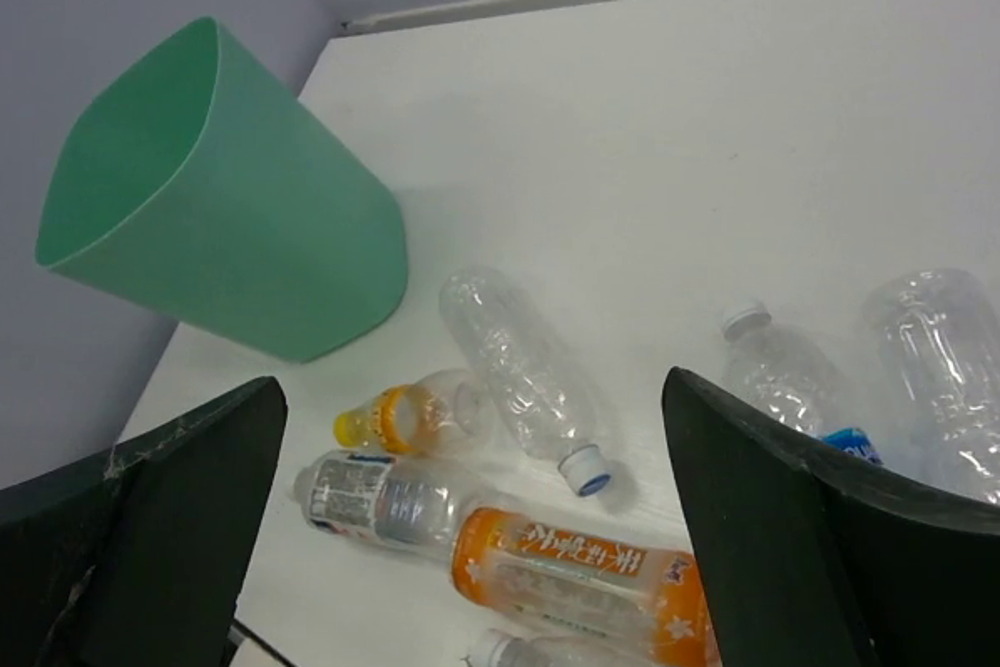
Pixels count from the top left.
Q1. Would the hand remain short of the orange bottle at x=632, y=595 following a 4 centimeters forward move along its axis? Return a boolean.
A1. False

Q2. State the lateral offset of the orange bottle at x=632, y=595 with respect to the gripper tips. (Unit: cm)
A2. Right by 8.3 centimeters.

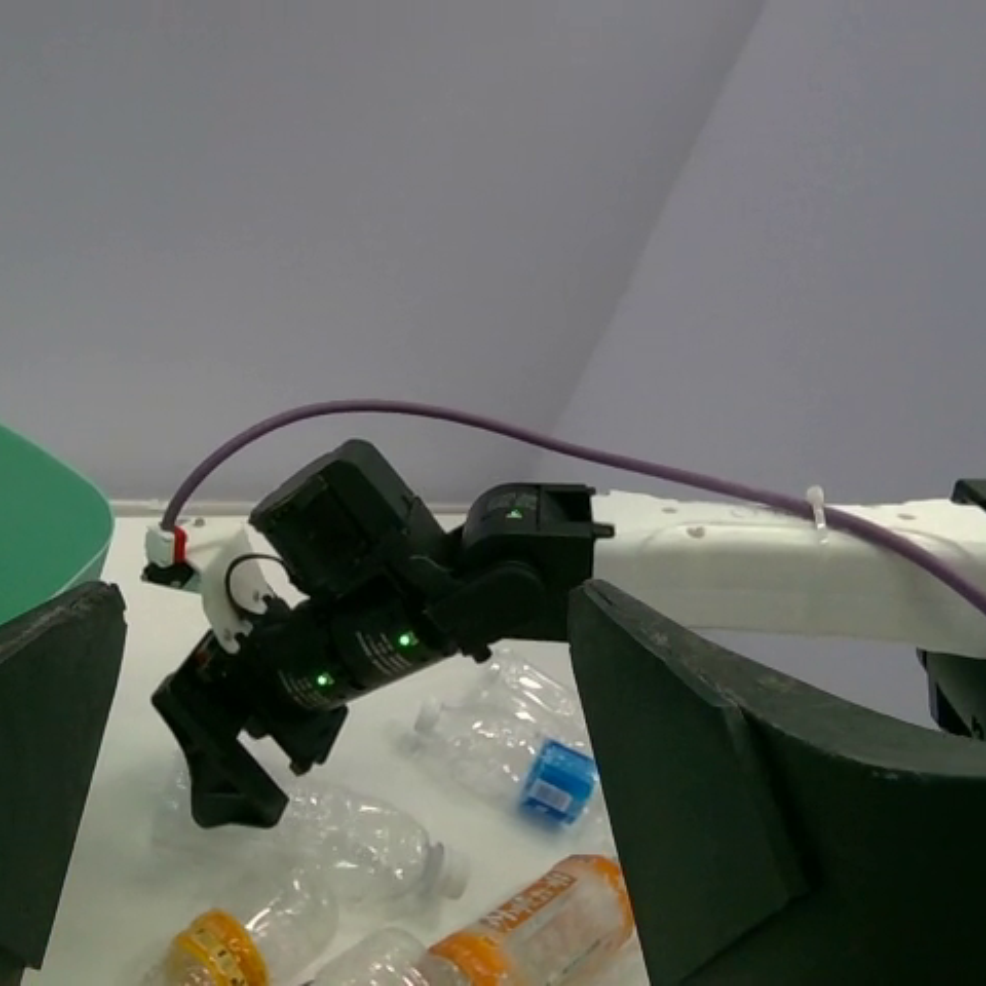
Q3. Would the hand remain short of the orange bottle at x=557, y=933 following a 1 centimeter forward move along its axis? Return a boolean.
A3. True

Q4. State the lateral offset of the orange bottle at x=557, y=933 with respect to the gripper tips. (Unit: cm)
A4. Right by 11.7 centimeters.

